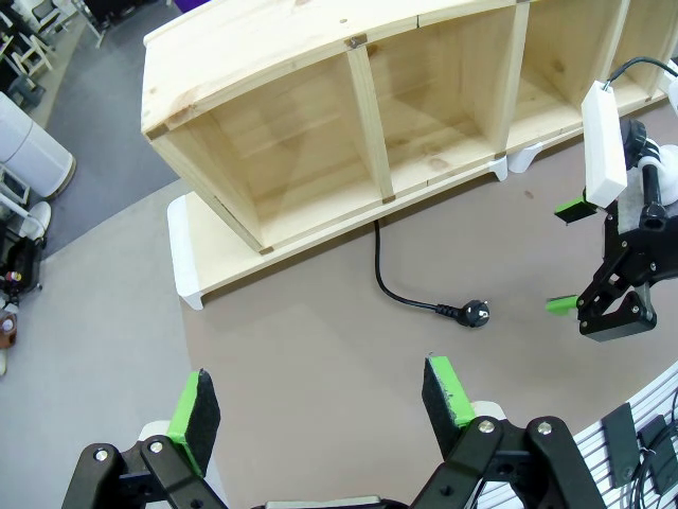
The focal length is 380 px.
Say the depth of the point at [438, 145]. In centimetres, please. 54.8 centimetres or so.
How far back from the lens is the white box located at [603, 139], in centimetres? 15.8 centimetres, roughly.
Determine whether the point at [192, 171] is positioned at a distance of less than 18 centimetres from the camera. No
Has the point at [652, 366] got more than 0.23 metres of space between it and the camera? Yes
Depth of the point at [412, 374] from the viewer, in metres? Depth: 0.499 metres.
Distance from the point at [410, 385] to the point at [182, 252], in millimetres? About 410 millimetres.
